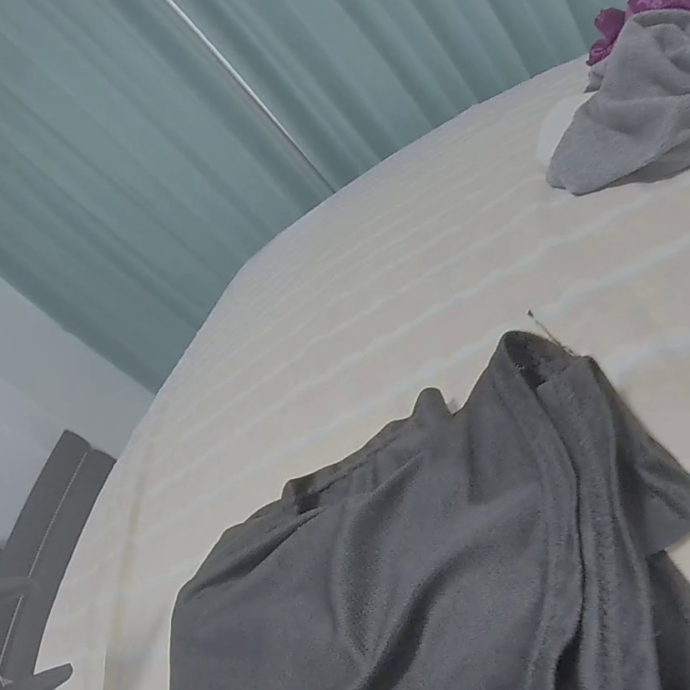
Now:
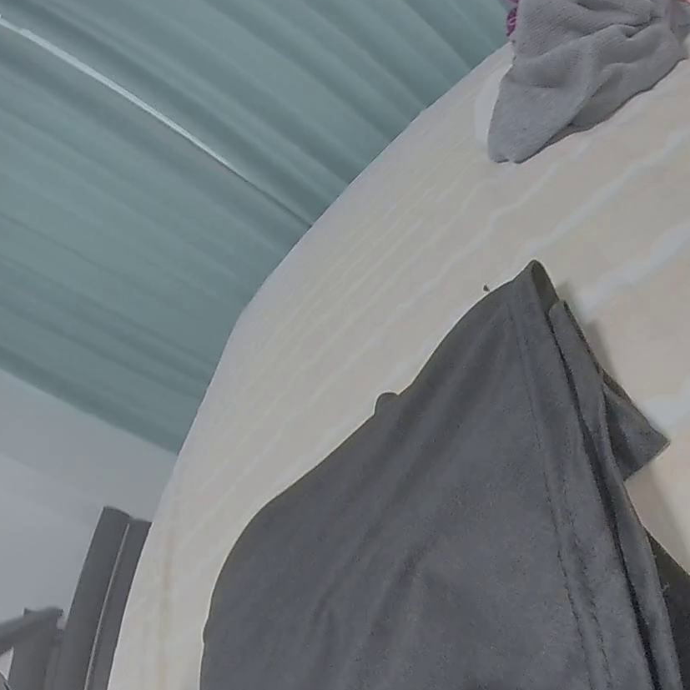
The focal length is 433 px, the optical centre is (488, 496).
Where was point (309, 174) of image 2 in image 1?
[343, 139]
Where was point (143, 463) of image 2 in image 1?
[115, 394]
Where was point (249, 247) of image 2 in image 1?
[267, 198]
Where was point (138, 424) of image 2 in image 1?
[115, 352]
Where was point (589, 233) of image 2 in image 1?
[640, 289]
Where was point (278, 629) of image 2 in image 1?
[276, 601]
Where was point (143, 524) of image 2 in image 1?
[104, 456]
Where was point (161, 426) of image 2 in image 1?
[142, 360]
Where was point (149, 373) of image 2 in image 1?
[138, 303]
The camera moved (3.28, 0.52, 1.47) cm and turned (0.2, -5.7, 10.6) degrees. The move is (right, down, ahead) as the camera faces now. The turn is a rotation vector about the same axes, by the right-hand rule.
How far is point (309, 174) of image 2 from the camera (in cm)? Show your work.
Same point in image 1: (343, 139)
Lens distortion: too large to triangulate
Depth: about 122.0 cm
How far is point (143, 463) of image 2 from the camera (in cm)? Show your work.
Same point in image 1: (115, 394)
Lens distortion: too large to triangulate
Depth: about 204.0 cm
